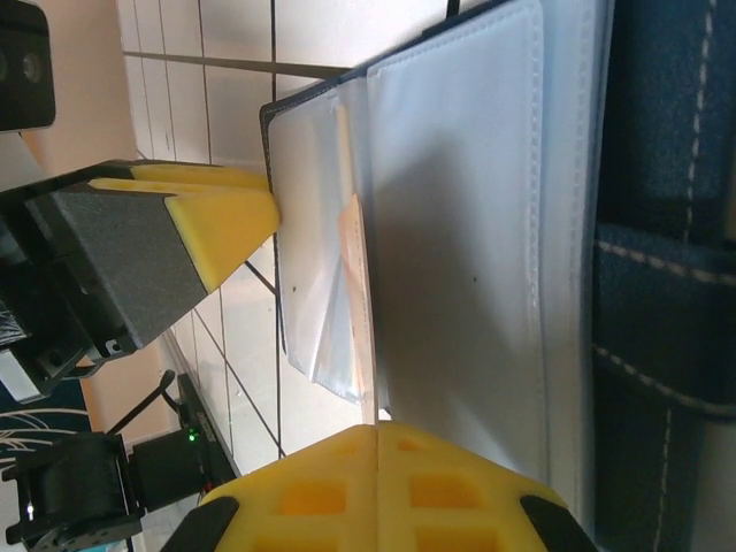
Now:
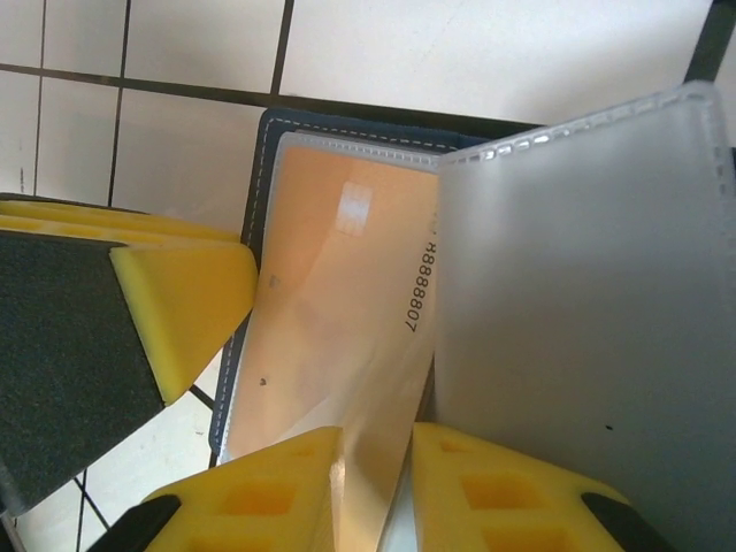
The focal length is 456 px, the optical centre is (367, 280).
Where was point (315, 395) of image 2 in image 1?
[305, 271]
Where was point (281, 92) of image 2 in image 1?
[276, 61]
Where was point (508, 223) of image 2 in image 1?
[366, 146]
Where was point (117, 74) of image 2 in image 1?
[200, 54]
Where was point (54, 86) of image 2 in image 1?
[172, 67]
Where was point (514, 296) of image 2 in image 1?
[371, 193]
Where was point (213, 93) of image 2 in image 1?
[247, 65]
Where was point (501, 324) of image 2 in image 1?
[368, 212]
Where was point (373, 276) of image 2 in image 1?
[318, 189]
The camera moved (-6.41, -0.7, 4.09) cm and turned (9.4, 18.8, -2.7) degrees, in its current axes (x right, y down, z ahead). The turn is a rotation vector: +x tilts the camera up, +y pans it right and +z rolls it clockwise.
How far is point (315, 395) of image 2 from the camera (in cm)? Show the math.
Same point in image 1: (305, 271)
Lens distortion: small
Corrected for the turn = (305, 271) rotated by (-9.4, -18.8, 2.7) degrees = (136, 343)
Shift in x = 136 - 315 = -179 px
Pixels from centre = 136 - 367 = -231 px
Depth = (focal length × move right - pixels from centre × move ahead) / shift = (456 × (-6.41) - (-231) × 4.09) / (-179) = (-2922.96 - (-944.79)) / (-179) = -1978.17 / (-179) = 11.1 cm
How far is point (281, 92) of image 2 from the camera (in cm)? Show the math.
Same point in image 1: (276, 61)
Lens distortion: small
Corrected for the turn = (276, 61) rotated by (-9.4, -18.8, 2.7) degrees = (125, 119)
Shift in x = 125 - 281 = -156 px
Pixels from centre = 125 - 367 = -242 px
Depth = (focal length × move right - pixels from centre × move ahead) / shift = (456 × (-6.41) - (-242) × 4.09) / (-156) = (-2922.96 - (-989.78)) / (-156) = -1933.18 / (-156) = 12.4 cm
